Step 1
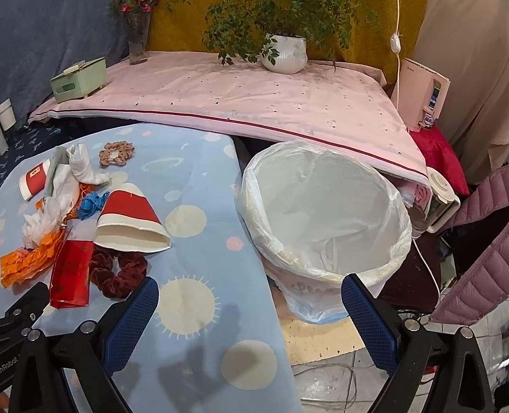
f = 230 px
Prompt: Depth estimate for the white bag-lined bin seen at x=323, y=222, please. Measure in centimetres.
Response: approximately 46.9 centimetres

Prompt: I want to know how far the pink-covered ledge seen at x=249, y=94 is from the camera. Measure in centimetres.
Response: approximately 49.6 centimetres

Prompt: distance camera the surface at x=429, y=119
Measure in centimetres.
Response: approximately 64.1 centimetres

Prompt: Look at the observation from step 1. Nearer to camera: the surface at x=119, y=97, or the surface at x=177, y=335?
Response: the surface at x=177, y=335

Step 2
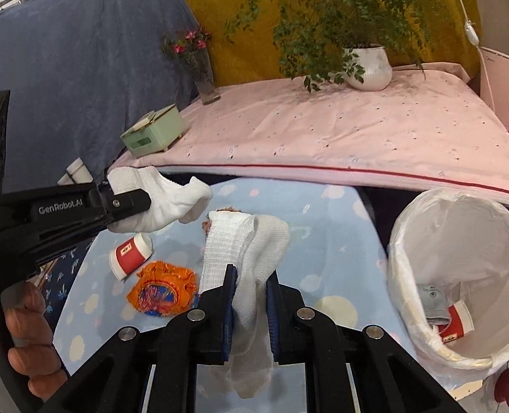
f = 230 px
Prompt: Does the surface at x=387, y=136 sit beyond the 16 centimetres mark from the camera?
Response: yes

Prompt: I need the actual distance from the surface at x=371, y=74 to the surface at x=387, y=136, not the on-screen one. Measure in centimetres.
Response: approximately 29.8 centimetres

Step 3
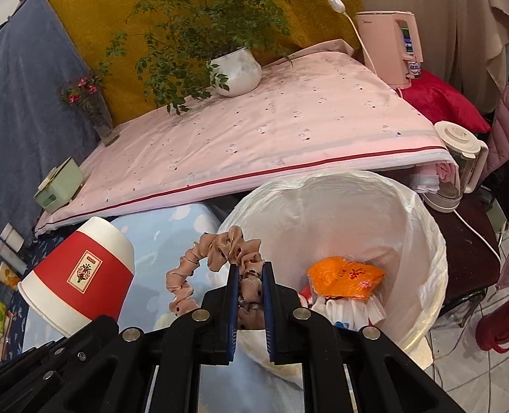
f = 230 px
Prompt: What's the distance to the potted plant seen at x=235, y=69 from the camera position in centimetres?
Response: approximately 56.0 centimetres

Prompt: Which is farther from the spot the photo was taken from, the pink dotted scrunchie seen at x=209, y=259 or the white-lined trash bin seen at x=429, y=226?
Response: the white-lined trash bin

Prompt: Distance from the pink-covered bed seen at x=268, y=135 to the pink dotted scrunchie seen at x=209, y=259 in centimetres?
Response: approximately 30.1 centimetres

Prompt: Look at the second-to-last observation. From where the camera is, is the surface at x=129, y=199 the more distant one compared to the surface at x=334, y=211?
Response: no

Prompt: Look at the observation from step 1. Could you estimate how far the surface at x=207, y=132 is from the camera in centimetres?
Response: approximately 42.4 centimetres

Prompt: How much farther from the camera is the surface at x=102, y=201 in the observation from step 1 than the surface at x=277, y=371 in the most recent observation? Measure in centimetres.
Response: 12.9 centimetres

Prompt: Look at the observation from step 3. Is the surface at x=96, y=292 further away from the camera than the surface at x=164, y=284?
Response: no

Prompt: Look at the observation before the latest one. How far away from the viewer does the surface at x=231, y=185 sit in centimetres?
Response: approximately 46.0 centimetres

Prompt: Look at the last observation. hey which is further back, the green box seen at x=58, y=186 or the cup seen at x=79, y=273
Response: the green box

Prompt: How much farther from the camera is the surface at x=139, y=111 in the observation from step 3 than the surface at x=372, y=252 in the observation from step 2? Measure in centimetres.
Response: 77.3 centimetres

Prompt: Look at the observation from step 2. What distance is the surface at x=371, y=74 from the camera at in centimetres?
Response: approximately 50.1 centimetres

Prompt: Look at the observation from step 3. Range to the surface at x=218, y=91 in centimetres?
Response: approximately 62.2 centimetres

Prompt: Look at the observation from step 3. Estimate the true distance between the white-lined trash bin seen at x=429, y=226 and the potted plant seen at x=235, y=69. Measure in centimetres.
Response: approximately 60.3 centimetres

